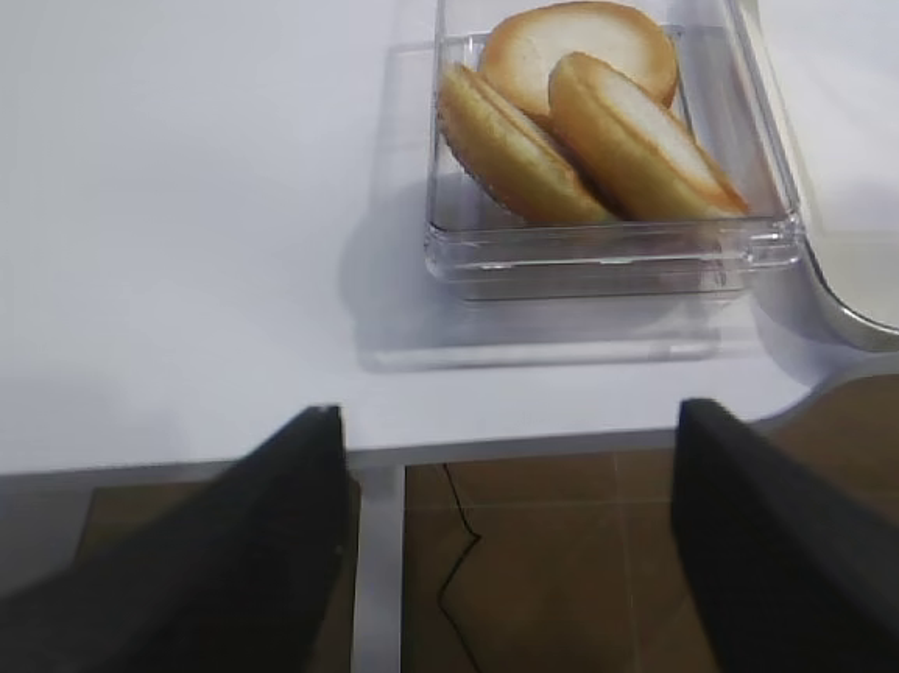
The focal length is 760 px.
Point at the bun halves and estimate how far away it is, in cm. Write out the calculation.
Pixel: (577, 112)
Edges: (560, 61), (694, 219)
Size in the image = √((694 − 560)² + (219 − 61)²) = 207 px
Actual size ≈ 8.0 cm
Depth = focal length × actual size / size in the image = 760 × 8.0 / 207 = 29.4 cm
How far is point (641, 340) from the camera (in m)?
0.311
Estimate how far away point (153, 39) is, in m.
0.449
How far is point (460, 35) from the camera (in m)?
0.425
